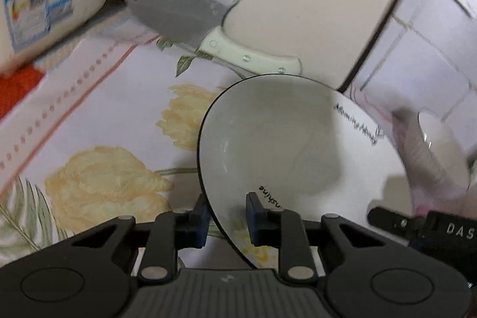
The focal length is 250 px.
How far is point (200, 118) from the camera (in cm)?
21.5
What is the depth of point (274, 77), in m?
0.227
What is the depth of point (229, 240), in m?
0.128
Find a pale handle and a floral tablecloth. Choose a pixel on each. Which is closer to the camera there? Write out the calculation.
Pale handle: at (252, 57), depth ≈ 26.2 cm
Floral tablecloth: at (96, 150), depth ≈ 17.2 cm
Compare the depths: 17.2 < 26.2
Closer to the camera: floral tablecloth
